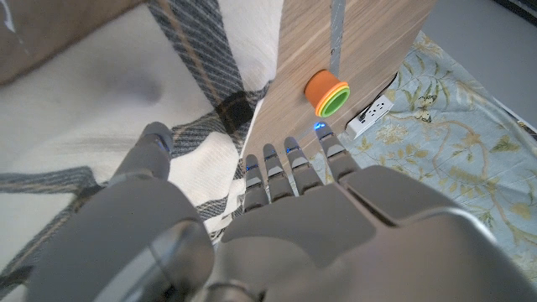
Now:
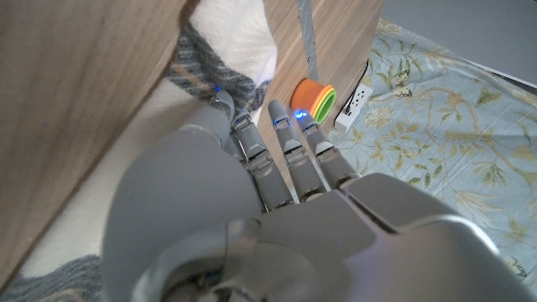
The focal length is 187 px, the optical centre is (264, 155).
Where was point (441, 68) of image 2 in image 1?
[469, 103]
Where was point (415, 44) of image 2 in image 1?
[451, 71]
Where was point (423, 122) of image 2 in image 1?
[433, 152]
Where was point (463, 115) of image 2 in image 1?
[475, 156]
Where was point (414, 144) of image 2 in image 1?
[417, 170]
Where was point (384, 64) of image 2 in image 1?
[413, 82]
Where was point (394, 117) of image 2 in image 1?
[406, 139]
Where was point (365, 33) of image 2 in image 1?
[398, 44]
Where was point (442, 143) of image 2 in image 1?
[444, 177]
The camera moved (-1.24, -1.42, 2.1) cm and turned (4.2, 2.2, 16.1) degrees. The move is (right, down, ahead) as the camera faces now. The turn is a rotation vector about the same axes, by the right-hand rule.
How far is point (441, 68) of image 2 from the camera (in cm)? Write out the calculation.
Same point in image 1: (469, 103)
Lens distortion: small, but non-square pixels can throw off triangulation
Estimated depth ≈ 57.6 cm
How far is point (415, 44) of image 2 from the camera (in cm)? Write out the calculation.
Same point in image 1: (451, 71)
Lens distortion: small, but non-square pixels can throw off triangulation
Estimated depth ≈ 60.0 cm
